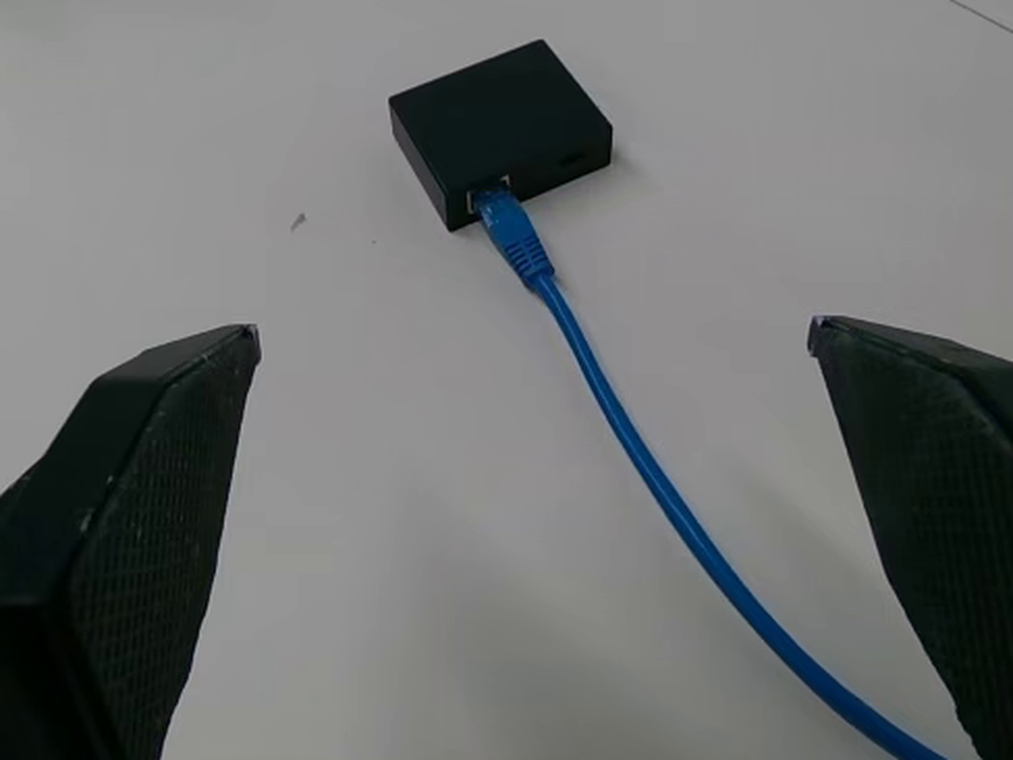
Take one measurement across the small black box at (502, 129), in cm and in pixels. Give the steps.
True span ≈ 4.3 cm
Edges: (476, 66), (530, 197)
Apparent span = √((530 − 476)² + (197 − 66)²) = 142 px
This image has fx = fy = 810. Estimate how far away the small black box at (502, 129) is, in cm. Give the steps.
Depth = focal length × true span ÷ apparent span = 810 × 4.3 ÷ 142 = 24.5 cm
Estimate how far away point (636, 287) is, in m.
0.210
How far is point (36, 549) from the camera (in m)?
0.058
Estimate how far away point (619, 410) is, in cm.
18.1
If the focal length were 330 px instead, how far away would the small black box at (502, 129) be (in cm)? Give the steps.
Depth = focal length × true span ÷ apparent span = 330 × 4.3 ÷ 142 = 10.0 cm
